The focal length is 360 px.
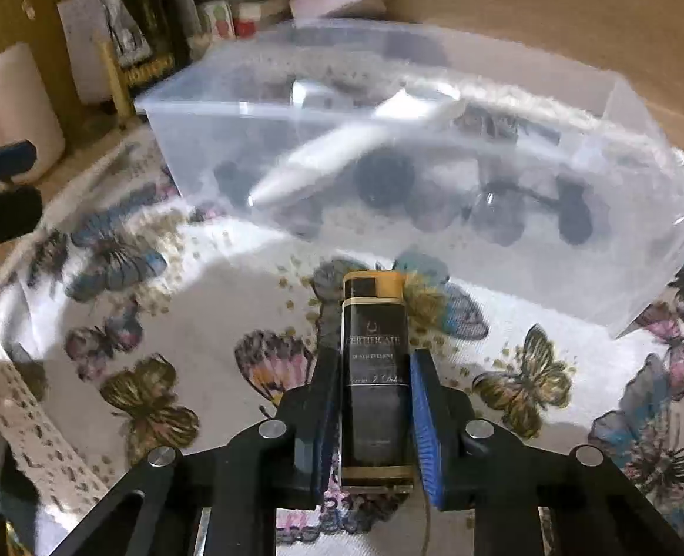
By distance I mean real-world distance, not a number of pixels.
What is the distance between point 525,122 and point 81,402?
0.347 metres

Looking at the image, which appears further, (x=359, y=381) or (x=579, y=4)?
(x=579, y=4)

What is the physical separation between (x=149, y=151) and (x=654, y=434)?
37.4 centimetres

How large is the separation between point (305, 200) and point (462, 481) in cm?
12.9

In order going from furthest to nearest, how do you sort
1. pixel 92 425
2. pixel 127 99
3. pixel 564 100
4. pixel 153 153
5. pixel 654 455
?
pixel 127 99 > pixel 153 153 > pixel 564 100 > pixel 92 425 > pixel 654 455

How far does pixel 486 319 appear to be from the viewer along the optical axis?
145mm

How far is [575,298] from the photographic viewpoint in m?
0.133

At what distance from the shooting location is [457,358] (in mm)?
136

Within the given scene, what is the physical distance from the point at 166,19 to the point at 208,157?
223mm

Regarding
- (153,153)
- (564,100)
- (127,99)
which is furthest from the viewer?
(127,99)

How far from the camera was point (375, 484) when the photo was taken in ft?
0.313

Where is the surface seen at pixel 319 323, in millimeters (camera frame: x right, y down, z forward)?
(-10, 19, 152)

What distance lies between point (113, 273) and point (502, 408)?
0.679ft

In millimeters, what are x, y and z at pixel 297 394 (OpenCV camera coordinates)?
(-12, 31, 94)

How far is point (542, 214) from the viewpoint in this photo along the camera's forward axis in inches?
4.35

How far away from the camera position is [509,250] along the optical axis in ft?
0.430

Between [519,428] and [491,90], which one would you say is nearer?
[519,428]

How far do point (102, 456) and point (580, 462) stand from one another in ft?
0.548

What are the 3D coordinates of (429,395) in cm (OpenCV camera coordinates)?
(2.3, 3.1, 9.1)

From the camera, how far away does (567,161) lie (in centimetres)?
9.1

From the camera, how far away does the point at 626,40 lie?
20.7cm

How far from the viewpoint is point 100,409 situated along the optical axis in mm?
130

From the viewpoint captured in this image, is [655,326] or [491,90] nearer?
[655,326]
